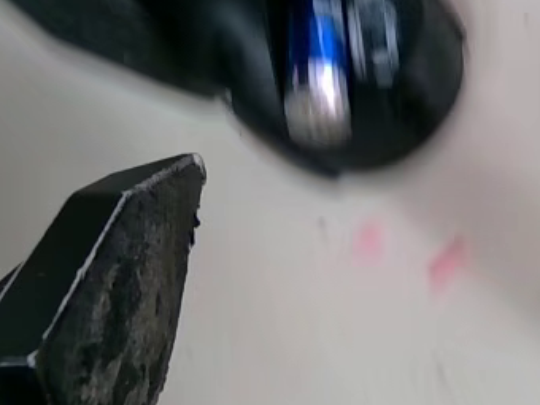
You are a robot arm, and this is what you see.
Please compare the spot at (x=304, y=226) and the spot at (x=181, y=269) and say which is nearer to the camera. The spot at (x=181, y=269).
What distance separates the spot at (x=134, y=67) from the camera? 0.153 metres.
Work out how far the spot at (x=396, y=231) is from the camera's viewpoint. 0.152 metres.
So how far is the spot at (x=131, y=67) from the spot at (x=420, y=154)? 0.074 metres.
